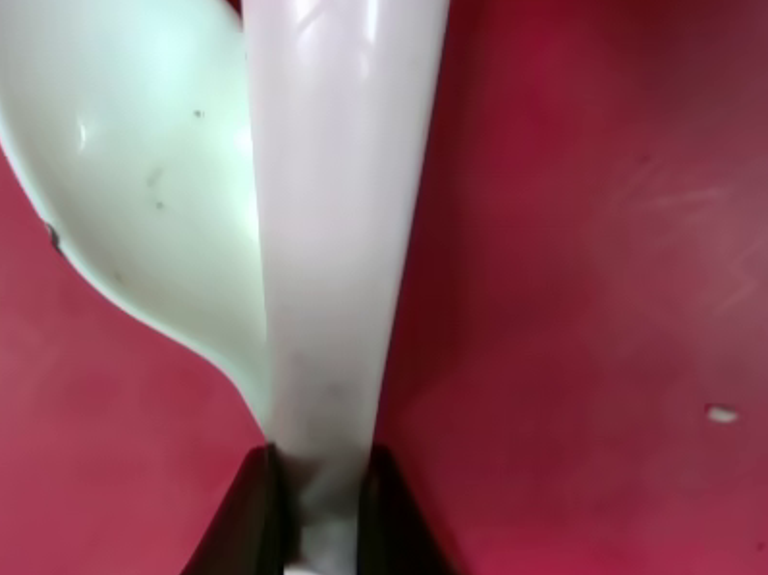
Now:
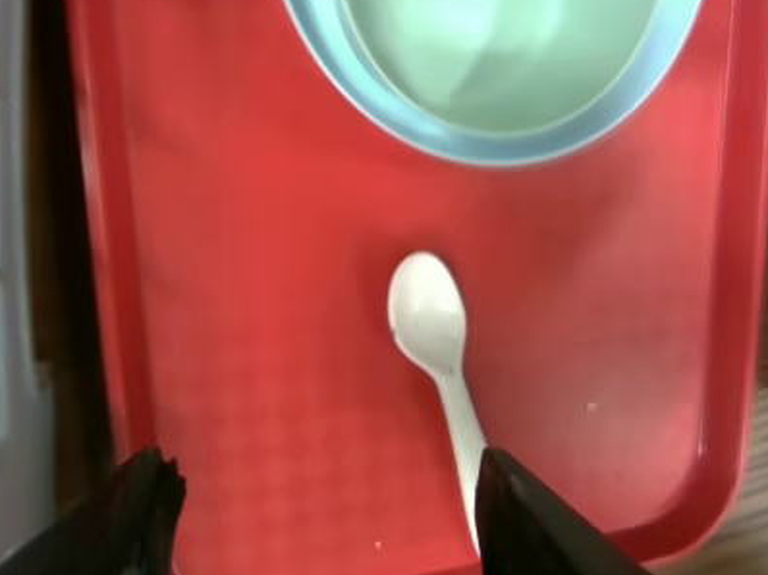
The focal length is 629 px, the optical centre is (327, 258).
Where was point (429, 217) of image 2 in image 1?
out of view
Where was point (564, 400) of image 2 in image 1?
[640, 399]
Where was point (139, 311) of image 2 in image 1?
out of view
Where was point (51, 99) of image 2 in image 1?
out of view
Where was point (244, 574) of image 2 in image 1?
out of view
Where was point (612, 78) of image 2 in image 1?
out of view
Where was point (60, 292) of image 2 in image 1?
out of view
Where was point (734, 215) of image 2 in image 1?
out of view
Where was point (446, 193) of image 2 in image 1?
out of view
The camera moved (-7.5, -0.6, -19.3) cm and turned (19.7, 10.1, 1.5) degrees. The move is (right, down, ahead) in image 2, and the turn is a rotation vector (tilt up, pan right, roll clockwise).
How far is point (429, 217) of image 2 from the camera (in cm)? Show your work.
Match in image 1: out of view, so can't triangulate
Estimated depth: about 26.7 cm
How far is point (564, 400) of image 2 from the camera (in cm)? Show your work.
Match in image 1: (640, 399)
Lens distortion: small
With the camera's turn undone = (640, 399) rotated by (-19.7, -10.1, -1.5) degrees = (551, 627)
Disparity in y = 627 - 400 = 227 px
Pixels from centre = 627 - 258 = 369 px
Depth = (focal length * move down - pixels from centre * move ahead) / disparity = (629 * (-0.6) - 369 * (-19.3)) / 227 = (-377.4 - (-7121.7)) / 227 = 6744.3 / 227 = 29.7 cm
